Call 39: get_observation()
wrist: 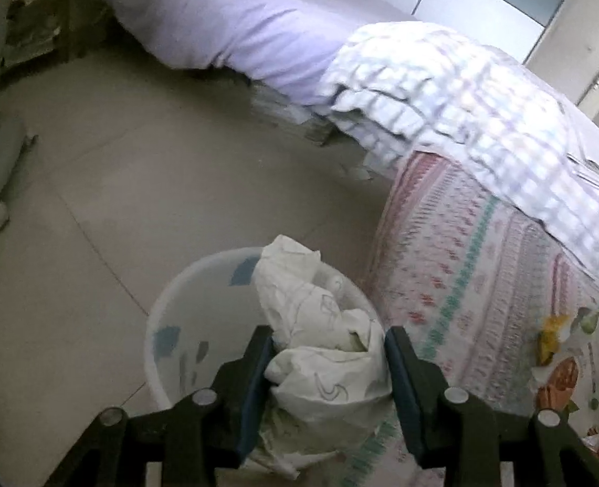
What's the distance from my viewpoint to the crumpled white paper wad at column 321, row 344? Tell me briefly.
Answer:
Maybe 105 mm.
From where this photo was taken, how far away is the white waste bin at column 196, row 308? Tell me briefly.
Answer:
282 mm from the camera.
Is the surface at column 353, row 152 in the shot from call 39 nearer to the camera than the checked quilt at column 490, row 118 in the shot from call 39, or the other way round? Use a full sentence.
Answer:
It's the checked quilt at column 490, row 118 in the shot from call 39.
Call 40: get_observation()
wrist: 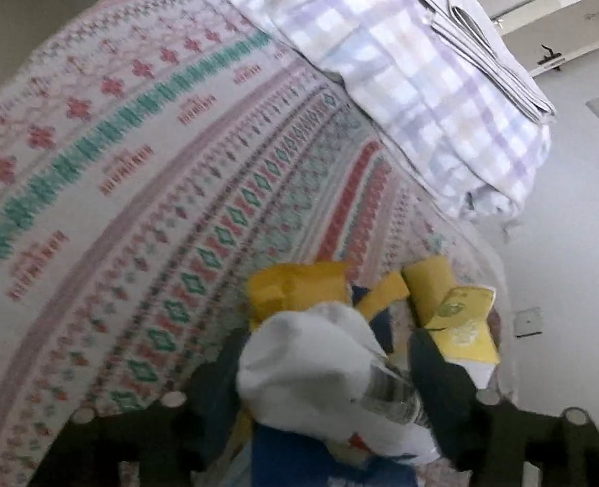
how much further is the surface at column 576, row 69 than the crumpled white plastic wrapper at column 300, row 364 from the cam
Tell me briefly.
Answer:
Around 1087 mm deeper.
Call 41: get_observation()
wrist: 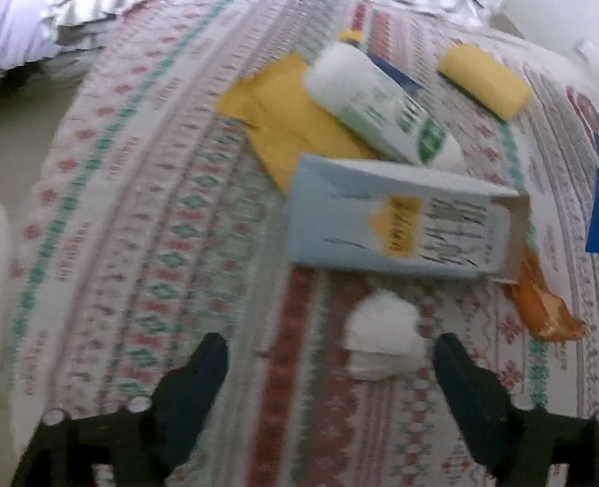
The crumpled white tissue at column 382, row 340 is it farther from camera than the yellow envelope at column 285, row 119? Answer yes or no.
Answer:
No
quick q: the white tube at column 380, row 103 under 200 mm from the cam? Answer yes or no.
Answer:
Yes
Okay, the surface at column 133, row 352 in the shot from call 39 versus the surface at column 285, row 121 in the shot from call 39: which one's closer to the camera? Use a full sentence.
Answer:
Pretty sure it's the surface at column 133, row 352 in the shot from call 39.
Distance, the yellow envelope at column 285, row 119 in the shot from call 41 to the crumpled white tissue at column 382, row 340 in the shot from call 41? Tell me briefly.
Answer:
~128 mm
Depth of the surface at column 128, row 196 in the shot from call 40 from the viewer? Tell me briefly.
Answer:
Close to 148 mm.
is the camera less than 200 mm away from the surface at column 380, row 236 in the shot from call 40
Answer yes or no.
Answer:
No
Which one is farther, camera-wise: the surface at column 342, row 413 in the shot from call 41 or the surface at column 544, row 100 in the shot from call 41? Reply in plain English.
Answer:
The surface at column 544, row 100 in the shot from call 41, by depth.
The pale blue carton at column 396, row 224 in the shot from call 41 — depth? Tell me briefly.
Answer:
Maybe 135 mm.
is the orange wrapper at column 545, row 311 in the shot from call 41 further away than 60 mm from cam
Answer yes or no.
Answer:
Yes
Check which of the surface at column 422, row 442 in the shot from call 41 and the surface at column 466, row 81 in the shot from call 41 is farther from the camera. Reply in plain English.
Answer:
Looks like the surface at column 466, row 81 in the shot from call 41.
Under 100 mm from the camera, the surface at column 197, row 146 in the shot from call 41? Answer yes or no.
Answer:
No
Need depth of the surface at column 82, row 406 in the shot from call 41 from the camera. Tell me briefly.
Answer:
Approximately 120 mm.
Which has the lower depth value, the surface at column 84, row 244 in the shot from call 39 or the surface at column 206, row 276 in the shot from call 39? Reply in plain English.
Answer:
The surface at column 206, row 276 in the shot from call 39, by the look of it.
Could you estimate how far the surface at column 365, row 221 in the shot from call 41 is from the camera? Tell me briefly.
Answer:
Close to 134 mm.
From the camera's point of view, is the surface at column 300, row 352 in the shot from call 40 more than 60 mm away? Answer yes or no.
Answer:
Yes
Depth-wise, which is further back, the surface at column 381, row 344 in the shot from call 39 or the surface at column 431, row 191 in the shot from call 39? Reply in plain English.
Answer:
Looks like the surface at column 431, row 191 in the shot from call 39.
